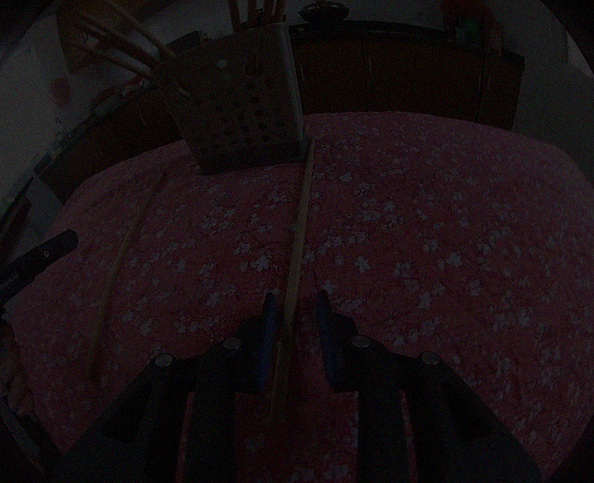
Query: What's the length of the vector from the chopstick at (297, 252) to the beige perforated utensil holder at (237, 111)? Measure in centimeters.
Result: Approx. 14.7 cm
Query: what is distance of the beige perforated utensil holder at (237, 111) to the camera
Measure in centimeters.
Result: Approx. 18.7 cm
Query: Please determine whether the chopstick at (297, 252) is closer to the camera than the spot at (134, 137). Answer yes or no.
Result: Yes
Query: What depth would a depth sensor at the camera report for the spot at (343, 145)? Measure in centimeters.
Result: Approx. 23.7 cm
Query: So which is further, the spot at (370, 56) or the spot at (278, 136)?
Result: The spot at (370, 56)
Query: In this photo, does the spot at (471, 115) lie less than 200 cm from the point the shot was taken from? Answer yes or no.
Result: Yes
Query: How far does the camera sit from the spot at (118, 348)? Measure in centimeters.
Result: Approx. 12.4 cm
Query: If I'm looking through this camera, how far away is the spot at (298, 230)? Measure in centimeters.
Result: Approx. 16.4 cm
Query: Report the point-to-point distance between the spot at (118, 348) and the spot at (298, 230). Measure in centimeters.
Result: Approx. 17.3 cm
